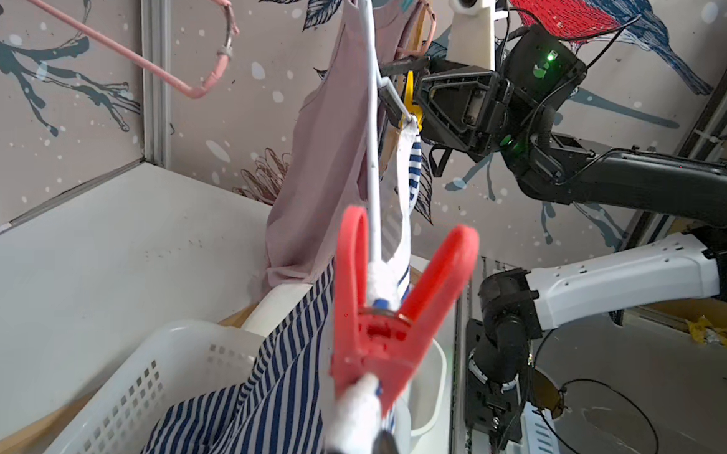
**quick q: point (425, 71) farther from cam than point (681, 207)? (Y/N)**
N

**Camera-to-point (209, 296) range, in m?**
0.621

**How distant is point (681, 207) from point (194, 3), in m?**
0.855

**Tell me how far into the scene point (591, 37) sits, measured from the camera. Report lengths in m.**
0.695

